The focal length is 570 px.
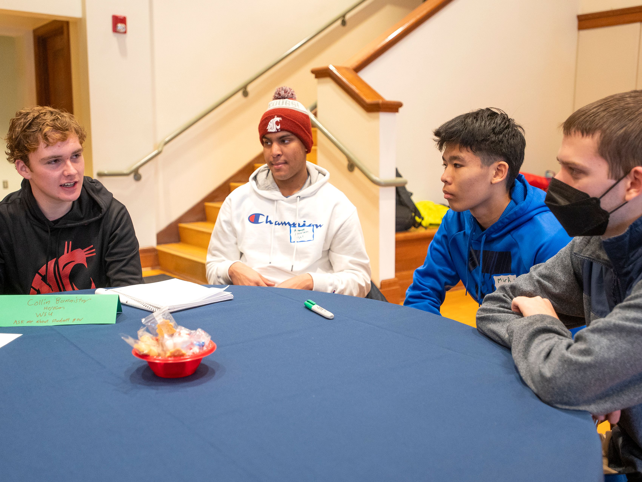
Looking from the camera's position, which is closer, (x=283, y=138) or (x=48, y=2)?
(x=283, y=138)

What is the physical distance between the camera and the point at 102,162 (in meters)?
4.24

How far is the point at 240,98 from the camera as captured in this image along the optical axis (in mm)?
5019

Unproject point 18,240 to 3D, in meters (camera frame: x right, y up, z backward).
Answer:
(-0.99, 0.00, -1.85)

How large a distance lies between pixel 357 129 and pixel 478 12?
1882mm

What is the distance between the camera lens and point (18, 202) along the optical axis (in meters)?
1.88

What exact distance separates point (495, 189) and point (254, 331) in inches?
35.4

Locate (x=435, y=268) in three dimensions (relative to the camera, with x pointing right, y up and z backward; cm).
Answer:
(38, -9, -192)

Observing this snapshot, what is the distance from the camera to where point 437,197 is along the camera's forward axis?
4921 mm

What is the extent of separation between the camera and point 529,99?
5.48 meters

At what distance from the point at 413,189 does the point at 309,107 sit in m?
1.33

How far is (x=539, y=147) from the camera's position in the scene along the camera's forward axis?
5.67 meters

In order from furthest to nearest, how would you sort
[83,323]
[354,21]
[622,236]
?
[354,21]
[83,323]
[622,236]

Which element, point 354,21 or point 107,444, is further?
point 354,21

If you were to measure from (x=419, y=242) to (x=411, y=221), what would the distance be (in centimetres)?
16

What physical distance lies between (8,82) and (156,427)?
834cm

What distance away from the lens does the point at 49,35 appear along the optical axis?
492cm

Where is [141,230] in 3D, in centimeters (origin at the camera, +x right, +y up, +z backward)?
(-143, 8, -455)

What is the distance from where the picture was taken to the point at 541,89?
5605mm

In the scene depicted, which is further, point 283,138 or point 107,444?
point 283,138

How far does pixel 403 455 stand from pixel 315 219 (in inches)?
58.8

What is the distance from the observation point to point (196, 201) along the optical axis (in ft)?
16.1

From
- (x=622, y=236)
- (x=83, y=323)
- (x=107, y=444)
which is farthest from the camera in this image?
(x=83, y=323)
